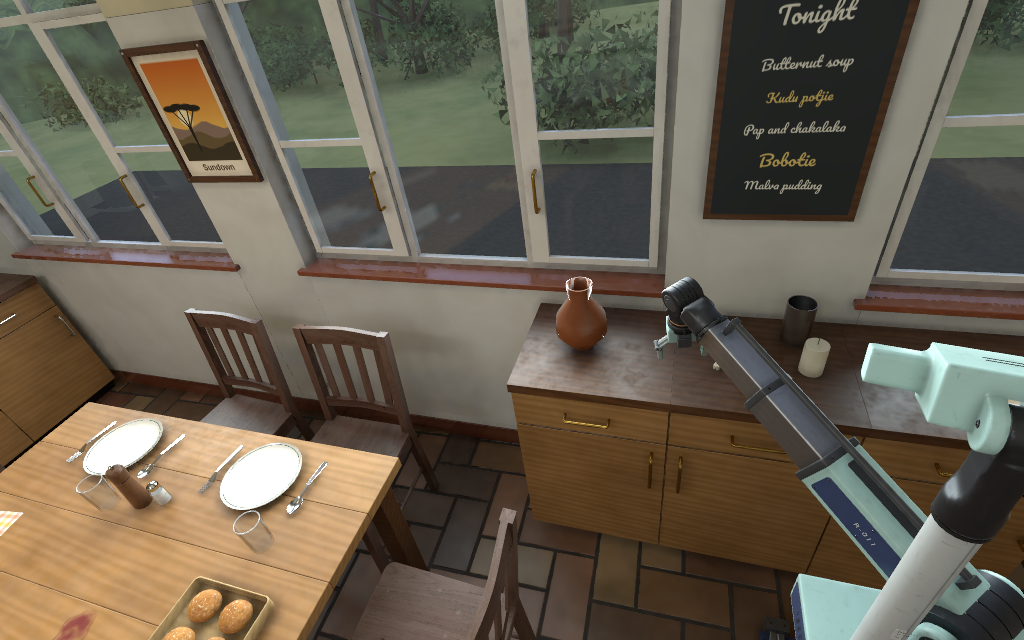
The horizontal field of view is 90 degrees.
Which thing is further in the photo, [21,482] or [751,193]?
[21,482]

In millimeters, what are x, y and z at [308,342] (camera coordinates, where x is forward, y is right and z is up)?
(1998, -795, -88)

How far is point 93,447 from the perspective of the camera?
5.887 ft

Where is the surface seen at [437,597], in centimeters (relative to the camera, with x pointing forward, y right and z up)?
(154.2, -22.5, -83.7)

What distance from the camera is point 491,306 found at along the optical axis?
205.2 cm

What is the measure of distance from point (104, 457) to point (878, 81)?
2.571 m

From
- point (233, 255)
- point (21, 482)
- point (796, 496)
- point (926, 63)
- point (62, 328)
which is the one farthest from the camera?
point (62, 328)

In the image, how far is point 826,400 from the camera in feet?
4.639

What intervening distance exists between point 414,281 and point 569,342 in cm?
73.8

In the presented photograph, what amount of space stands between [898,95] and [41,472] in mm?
2826

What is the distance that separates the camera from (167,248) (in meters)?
2.550

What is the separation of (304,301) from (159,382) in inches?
63.55

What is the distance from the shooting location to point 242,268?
2348 millimetres

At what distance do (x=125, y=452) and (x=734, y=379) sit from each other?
77.38 inches

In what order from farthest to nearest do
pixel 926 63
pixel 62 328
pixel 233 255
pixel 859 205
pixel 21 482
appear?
pixel 62 328
pixel 233 255
pixel 21 482
pixel 859 205
pixel 926 63

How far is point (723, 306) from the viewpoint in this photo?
174.8cm

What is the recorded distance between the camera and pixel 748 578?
190.4cm

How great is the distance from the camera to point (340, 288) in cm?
224.1

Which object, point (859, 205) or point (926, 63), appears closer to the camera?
point (926, 63)

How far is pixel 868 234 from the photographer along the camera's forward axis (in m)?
1.469

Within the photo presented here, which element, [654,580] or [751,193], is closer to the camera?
[751,193]

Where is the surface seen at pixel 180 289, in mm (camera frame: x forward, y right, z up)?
(2584, -1676, 154)

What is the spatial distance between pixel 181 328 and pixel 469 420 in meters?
1.679
